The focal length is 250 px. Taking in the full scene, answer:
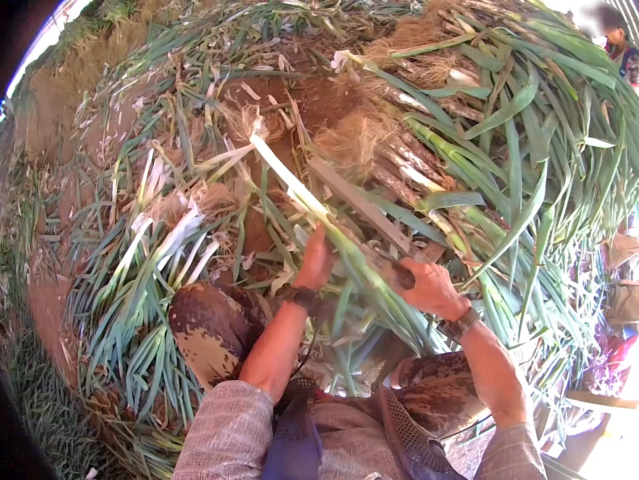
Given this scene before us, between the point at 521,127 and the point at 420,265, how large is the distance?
16.33 inches

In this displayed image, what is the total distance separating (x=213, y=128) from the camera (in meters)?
0.875

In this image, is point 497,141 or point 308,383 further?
point 497,141

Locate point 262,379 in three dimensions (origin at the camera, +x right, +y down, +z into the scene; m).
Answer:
(-0.099, 0.221, 0.343)

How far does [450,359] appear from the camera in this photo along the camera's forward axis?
43.1cm

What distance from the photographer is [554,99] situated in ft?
0.876

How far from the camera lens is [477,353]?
30.3 cm

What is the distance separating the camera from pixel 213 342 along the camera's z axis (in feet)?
1.066

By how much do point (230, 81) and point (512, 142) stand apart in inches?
45.15

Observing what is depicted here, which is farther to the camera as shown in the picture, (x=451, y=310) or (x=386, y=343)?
(x=386, y=343)

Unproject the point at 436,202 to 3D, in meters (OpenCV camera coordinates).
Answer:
(0.243, -0.080, 0.470)

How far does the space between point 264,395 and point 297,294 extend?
0.196m

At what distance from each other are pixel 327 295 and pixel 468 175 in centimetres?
56.6

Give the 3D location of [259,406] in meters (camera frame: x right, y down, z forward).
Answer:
(-0.087, 0.218, 0.265)

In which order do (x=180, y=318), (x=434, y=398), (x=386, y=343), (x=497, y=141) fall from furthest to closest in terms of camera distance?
(x=386, y=343) → (x=497, y=141) → (x=434, y=398) → (x=180, y=318)

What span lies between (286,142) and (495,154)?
2.442ft

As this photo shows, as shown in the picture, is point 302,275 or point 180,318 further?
point 302,275

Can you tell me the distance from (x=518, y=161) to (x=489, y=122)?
0.102 m

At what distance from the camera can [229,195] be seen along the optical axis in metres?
0.826

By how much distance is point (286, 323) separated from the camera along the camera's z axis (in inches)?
16.35

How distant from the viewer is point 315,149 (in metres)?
0.561

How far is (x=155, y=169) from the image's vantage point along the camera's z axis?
745 millimetres

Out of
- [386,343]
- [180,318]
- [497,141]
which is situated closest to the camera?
[180,318]
